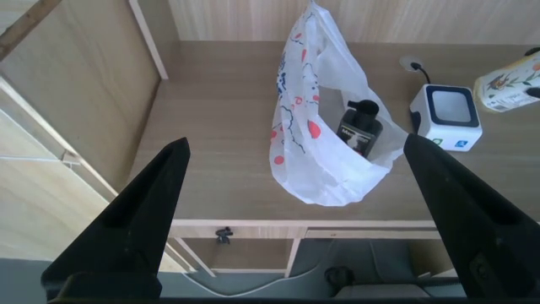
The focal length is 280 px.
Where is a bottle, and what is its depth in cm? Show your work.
Location: (360, 127)
Edge pixels: (343, 116), (379, 134)
Size in pixels = √((379 - 343)² + (134 - 116)²) = 40 px
True size ≈ 6.1 cm
Distance = focal length · true size / size in pixels = 280 · 6.1 / 40 = 42.7 cm
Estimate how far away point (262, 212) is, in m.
0.467
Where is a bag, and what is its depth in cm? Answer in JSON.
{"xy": [325, 174], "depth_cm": 43.2}
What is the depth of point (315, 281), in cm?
107.4
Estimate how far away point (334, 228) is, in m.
0.532
